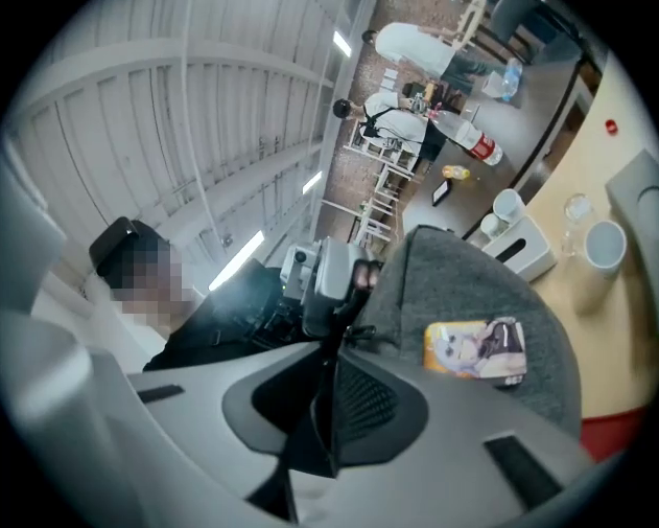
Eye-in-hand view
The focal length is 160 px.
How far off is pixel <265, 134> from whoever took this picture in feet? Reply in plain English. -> From where the picture was taken, pixel <265, 134> is about 6.3 ft away.
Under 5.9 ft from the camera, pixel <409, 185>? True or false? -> false
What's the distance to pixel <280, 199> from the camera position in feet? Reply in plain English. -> Pixel <280, 199> sits 10.8 ft from the camera.
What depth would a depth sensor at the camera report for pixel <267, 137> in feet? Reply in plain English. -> From the lens, pixel <267, 137> is about 6.6 ft away.
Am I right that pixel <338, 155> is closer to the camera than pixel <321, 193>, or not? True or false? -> true
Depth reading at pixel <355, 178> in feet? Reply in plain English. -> The camera is separated from pixel <355, 178> by 12.5 ft.
